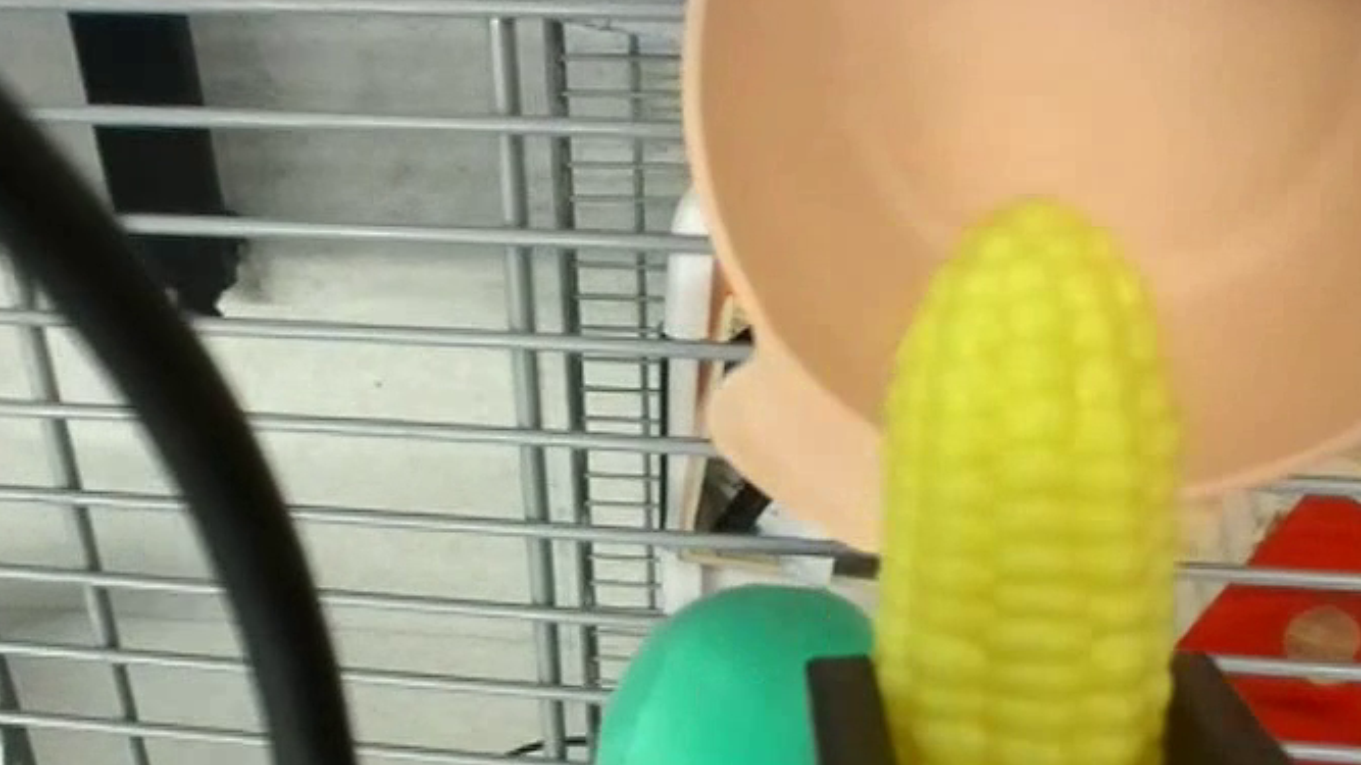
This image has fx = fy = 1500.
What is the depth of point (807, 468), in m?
0.224
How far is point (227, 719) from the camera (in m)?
1.307
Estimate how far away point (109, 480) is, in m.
1.174
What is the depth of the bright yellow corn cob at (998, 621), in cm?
15.3
